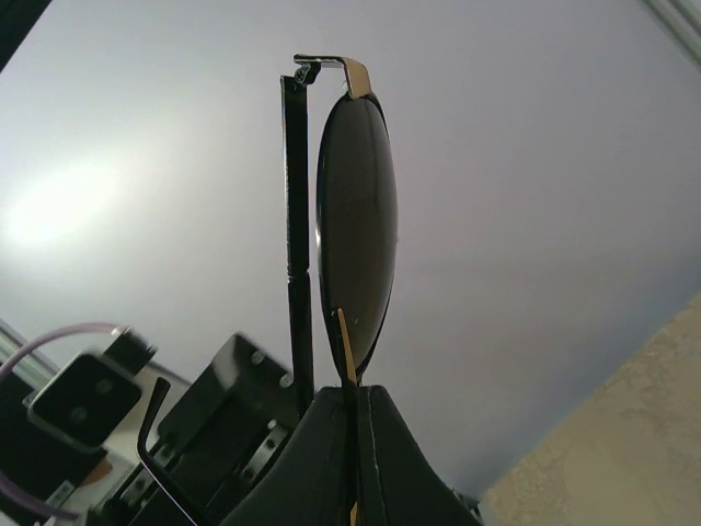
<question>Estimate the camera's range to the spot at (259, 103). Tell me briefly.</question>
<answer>23.9 inches or so.</answer>
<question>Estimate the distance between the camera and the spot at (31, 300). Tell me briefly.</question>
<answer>The camera is 26.0 inches from the spot at (31, 300).</answer>
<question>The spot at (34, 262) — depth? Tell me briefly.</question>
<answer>I'd estimate 25.6 inches.</answer>
